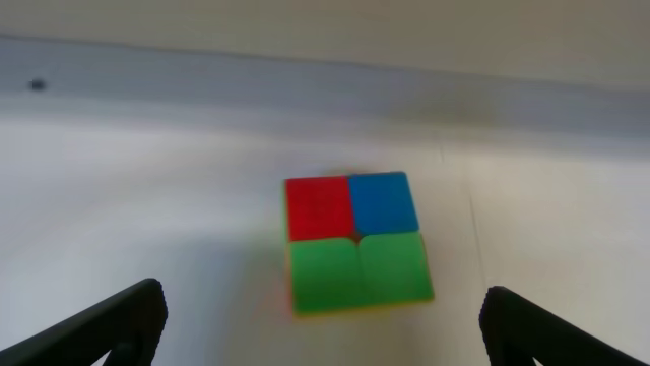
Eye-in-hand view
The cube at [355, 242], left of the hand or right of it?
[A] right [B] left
[A]

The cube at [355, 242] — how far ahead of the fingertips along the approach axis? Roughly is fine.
3 centimetres

